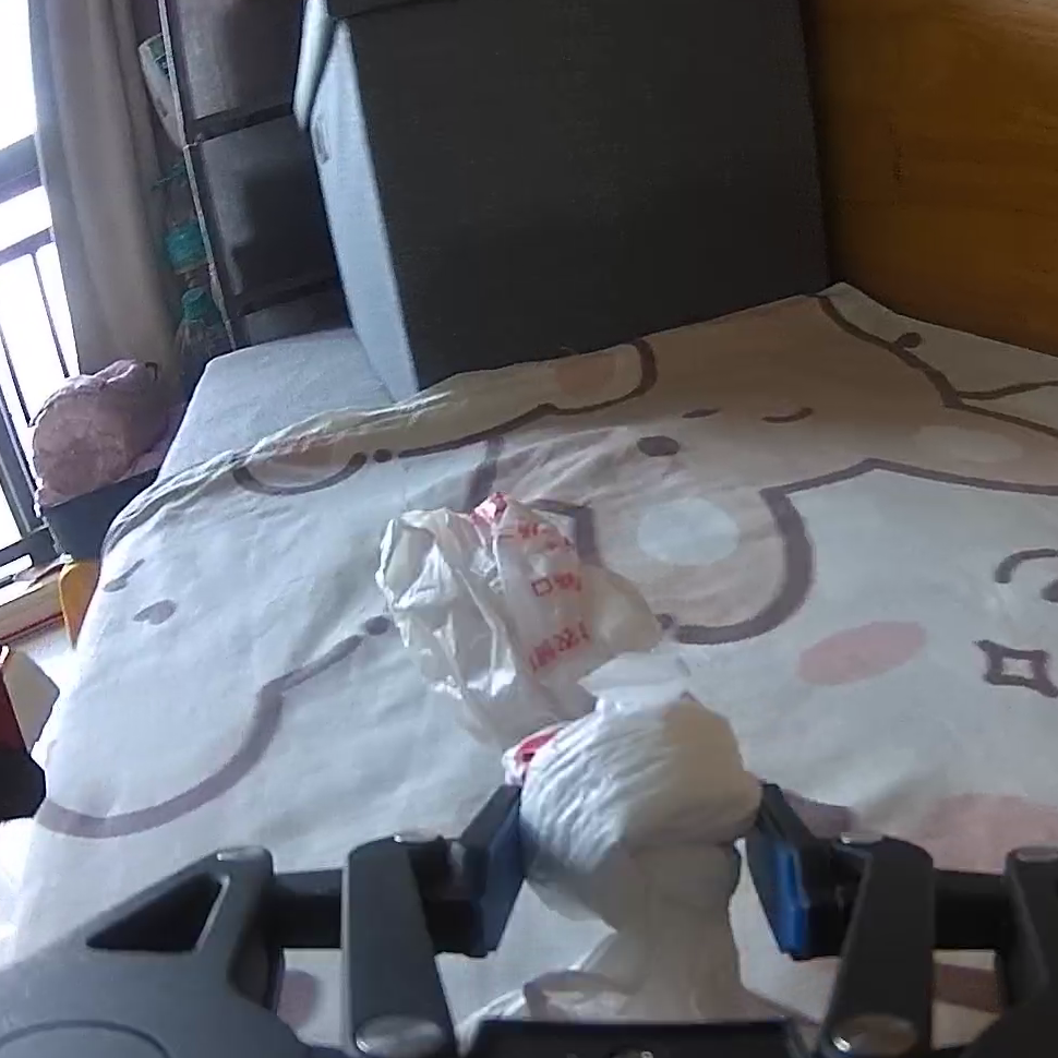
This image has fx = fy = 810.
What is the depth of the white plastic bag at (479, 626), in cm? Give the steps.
Actual span: about 4.1 cm
Edge pixels: (427, 679), (567, 539)
Apparent span = sqrt((567 - 427)^2 + (679 - 539)^2) = 198 px
Depth = focal length * actual span / apparent span = 810 * 4.1 / 198 = 16.8 cm
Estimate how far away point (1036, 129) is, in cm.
39.9
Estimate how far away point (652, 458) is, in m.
0.428
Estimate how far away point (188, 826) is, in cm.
23.0
